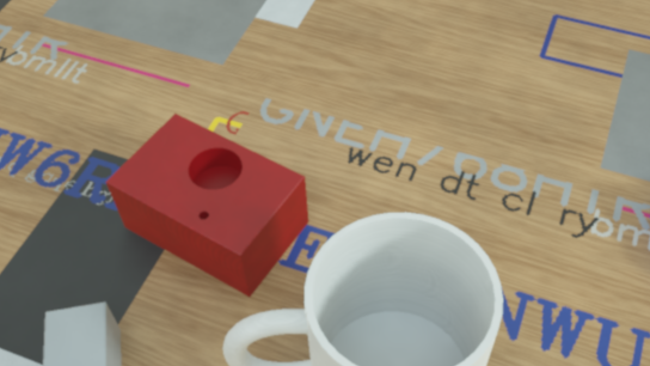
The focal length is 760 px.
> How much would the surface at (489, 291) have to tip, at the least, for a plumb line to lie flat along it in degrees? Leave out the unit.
2
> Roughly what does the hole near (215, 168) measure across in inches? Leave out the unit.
1.1
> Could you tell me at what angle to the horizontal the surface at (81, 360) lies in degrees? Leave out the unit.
0
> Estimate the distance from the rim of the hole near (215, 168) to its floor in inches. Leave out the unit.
0.6
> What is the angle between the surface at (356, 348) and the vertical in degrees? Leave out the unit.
90
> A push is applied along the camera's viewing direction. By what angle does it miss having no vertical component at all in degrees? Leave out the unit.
52
